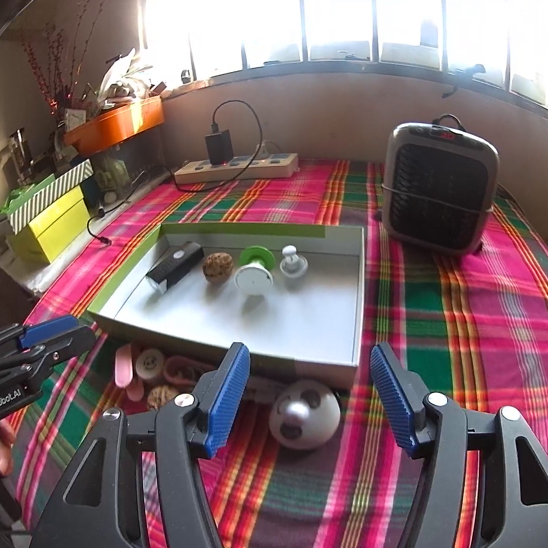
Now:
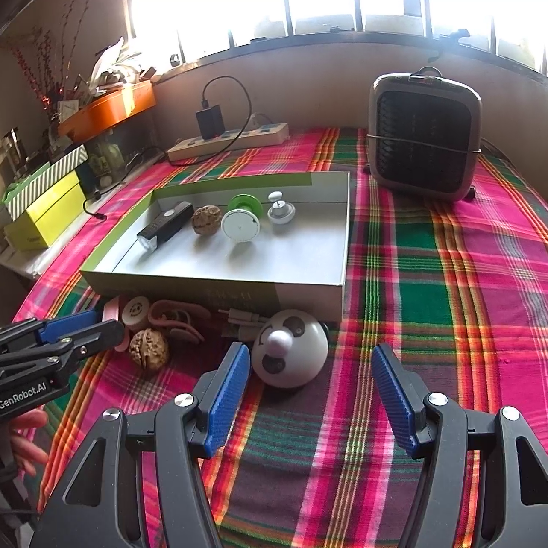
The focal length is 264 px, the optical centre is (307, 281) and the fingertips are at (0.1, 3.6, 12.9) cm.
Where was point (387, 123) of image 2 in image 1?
[404, 177]
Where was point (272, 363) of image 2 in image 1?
[289, 431]
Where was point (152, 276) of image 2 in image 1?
[168, 335]
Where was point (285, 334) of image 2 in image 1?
[302, 407]
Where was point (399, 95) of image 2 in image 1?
[419, 150]
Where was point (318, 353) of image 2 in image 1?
[332, 422]
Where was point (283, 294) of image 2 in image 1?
[301, 369]
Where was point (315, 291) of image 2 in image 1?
[331, 369]
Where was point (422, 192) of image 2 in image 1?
[432, 247]
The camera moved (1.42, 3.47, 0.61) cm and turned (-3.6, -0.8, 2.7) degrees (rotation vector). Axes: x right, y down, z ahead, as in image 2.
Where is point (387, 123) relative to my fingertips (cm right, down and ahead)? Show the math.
In image 1: (404, 177)
Lens distortion: too large to triangulate
Estimated depth ≈ 21.6 cm
Right of the camera ≈ 7.8 cm
Down from the camera ≈ -15.4 cm
Offset = (right, down, depth) − fingertips = (7.8, -15.4, 21.6) − (0.1, 3.6, 12.9) = (7.7, -19.0, 8.7) cm
Would closing now pinch that exact spot? no
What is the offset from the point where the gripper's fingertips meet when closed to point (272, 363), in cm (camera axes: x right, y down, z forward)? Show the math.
In image 1: (289, 431)
Lens distortion: too large to triangulate
Estimated depth ≈ 13.2 cm
Right of the camera ≈ -1.9 cm
Down from the camera ≈ 4.3 cm
Offset = (right, down, depth) − fingertips = (-1.9, 4.3, 13.2) − (0.1, 3.6, 12.9) = (-2.0, 0.7, 0.3) cm
Would closing now pinch that exact spot? yes
